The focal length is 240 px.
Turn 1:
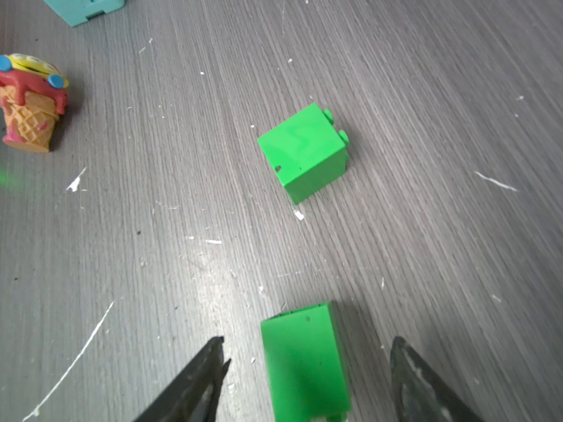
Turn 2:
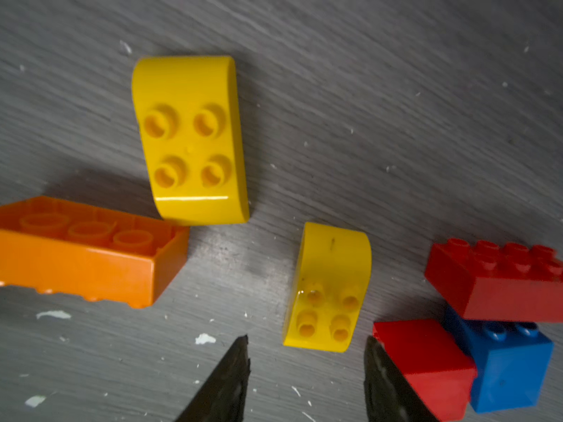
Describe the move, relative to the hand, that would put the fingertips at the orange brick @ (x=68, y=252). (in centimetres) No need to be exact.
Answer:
8 cm to the left, 4 cm up and 0 cm forward
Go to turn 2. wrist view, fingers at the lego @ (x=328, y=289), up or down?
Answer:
Up
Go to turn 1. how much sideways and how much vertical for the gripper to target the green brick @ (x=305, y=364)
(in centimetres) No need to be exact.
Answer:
0 cm to the left and 1 cm down
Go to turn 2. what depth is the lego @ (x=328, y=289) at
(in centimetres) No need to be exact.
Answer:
~11 cm
